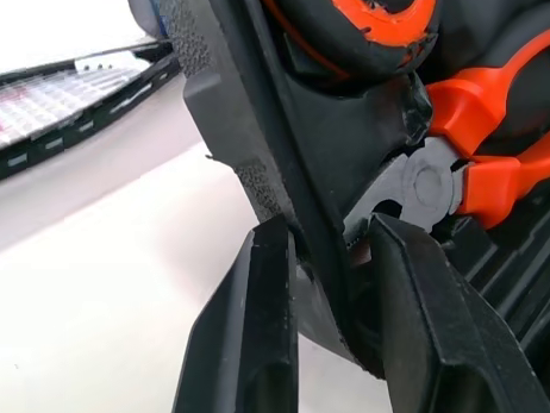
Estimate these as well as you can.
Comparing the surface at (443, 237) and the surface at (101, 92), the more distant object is the surface at (101, 92).
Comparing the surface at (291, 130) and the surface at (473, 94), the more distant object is the surface at (473, 94).
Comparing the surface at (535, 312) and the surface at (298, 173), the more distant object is the surface at (535, 312).
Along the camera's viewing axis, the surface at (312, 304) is 99mm out.
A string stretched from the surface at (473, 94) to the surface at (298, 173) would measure 57mm.
